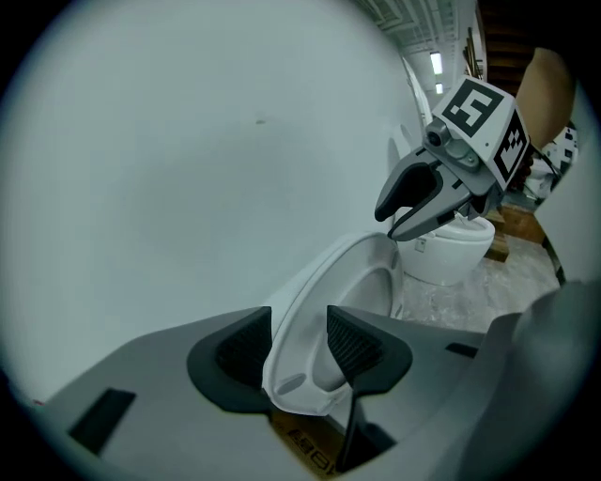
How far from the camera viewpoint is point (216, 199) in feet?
0.869

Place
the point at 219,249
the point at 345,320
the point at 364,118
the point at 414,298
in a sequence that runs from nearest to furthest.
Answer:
the point at 345,320
the point at 219,249
the point at 364,118
the point at 414,298

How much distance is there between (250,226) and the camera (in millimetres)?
322

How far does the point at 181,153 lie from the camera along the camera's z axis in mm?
202

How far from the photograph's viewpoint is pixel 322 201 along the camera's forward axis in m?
0.442

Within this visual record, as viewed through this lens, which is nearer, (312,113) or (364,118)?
(312,113)

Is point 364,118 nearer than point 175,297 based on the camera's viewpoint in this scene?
No

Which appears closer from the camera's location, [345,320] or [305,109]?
[345,320]

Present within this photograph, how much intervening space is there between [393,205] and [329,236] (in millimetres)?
329

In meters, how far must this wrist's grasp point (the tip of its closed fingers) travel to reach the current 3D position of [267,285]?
0.296

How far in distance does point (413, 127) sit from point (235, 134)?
6.214ft

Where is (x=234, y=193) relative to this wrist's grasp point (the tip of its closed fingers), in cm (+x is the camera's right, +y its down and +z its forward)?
(-15.0, -15.3, 17.4)

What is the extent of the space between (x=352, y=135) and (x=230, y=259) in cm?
61.7

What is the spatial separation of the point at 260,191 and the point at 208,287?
258 mm

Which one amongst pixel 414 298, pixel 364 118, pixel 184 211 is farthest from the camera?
pixel 414 298

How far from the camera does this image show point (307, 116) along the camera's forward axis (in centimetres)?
34.5

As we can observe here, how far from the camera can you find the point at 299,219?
40.0cm

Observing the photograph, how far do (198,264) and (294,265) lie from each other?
0.257 meters

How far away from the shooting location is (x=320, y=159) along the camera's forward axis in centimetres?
40.4

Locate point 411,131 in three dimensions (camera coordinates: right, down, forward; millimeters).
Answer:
(1129, -1092, 1000)

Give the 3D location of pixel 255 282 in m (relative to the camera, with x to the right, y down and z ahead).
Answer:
(-0.116, 0.112, 0.358)

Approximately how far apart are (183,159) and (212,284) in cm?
27.4

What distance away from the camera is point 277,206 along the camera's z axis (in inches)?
13.88

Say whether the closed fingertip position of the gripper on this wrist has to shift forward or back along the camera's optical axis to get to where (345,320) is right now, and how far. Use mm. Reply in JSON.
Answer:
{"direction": "back", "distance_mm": 38}

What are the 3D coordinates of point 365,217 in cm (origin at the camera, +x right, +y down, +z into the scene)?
(31.0, -10.7, 62.9)

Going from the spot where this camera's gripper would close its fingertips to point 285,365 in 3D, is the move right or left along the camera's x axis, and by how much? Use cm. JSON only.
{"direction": "left", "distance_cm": 2.6}

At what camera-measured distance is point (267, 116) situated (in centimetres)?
28.0
